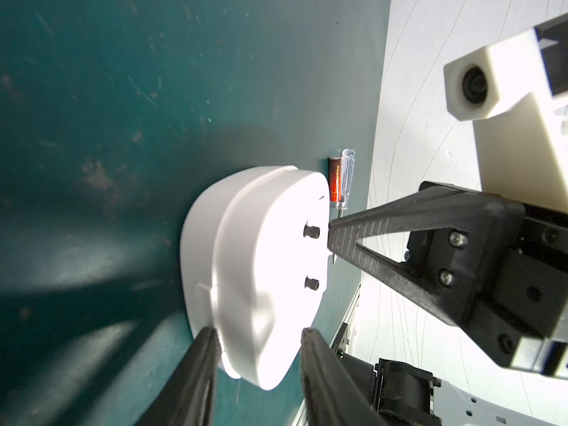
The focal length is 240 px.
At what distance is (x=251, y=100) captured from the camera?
4.91 inches

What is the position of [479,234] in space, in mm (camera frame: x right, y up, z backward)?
(94, -9, -127)

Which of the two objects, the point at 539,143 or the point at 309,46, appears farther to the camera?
the point at 309,46

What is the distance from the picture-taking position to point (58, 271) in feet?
0.189

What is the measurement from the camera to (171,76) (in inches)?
3.13

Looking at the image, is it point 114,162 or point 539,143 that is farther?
point 539,143

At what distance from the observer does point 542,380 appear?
608 mm

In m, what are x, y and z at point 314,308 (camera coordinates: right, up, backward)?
(0.018, -0.054, -0.149)

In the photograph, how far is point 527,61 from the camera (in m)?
0.111

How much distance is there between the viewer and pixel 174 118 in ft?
0.273

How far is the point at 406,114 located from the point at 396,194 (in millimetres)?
176

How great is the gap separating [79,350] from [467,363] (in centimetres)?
83.9

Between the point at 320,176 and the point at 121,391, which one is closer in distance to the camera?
the point at 121,391

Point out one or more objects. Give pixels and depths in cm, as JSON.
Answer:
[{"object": "battery", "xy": [335, 180], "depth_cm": 27.6}, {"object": "alarm", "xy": [254, 277], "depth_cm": 8.2}]

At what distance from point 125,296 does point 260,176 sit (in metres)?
0.068

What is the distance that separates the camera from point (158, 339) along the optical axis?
90mm

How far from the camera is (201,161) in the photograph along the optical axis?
0.098m

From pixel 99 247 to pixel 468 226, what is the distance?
0.159 meters
